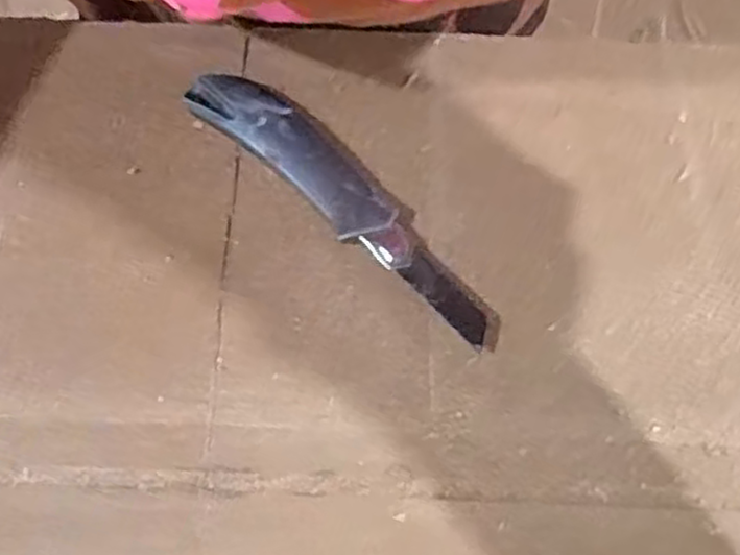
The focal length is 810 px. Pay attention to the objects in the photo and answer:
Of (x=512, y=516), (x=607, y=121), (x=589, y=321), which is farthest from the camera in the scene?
(x=607, y=121)

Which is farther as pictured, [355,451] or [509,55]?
[509,55]

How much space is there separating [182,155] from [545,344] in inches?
8.40

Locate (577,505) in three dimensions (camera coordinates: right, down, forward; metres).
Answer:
(0.093, 0.102, 0.365)

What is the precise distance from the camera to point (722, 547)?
1.181 feet

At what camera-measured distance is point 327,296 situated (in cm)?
40.1

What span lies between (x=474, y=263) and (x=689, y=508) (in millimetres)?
150

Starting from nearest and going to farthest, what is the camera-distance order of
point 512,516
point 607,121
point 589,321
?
1. point 512,516
2. point 589,321
3. point 607,121

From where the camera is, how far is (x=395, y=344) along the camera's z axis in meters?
0.393

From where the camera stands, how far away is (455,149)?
43.9cm

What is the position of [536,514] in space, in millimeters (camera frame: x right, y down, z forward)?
(74, 106, 362)

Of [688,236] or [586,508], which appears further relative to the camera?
[688,236]

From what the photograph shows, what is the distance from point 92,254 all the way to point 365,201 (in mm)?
142

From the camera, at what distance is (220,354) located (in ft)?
1.268

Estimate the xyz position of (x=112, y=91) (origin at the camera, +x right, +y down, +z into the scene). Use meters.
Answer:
(-0.144, -0.104, 0.446)

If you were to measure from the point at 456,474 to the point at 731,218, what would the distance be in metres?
0.201

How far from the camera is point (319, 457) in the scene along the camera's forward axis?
0.369 meters

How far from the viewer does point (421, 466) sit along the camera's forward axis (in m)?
0.368

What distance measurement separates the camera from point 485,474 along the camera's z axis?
36.9cm

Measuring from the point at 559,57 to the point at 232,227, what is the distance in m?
0.220

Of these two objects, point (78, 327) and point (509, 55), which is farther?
point (509, 55)

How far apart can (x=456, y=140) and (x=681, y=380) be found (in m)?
0.167

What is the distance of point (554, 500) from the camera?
14.40 inches
